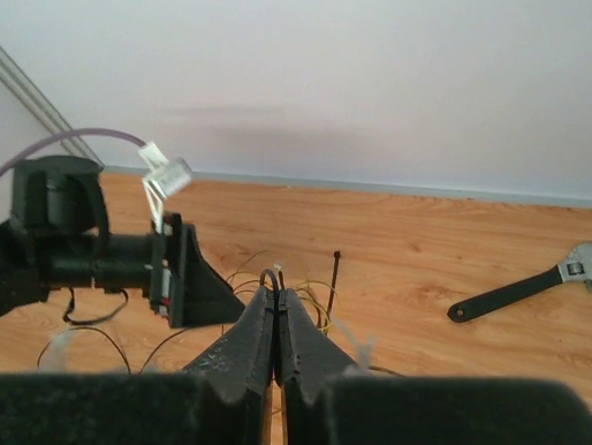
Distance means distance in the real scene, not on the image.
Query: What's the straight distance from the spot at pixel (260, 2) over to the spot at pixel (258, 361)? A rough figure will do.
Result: 52 cm
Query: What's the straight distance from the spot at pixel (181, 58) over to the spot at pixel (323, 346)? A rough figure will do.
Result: 63 cm
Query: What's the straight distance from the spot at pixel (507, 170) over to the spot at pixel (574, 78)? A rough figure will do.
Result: 14 cm
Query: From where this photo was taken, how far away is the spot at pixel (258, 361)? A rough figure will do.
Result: 8 cm
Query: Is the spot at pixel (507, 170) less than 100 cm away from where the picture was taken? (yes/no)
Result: Yes
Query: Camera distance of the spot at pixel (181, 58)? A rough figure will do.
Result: 64 cm
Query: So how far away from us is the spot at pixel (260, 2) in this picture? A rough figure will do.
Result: 52 cm
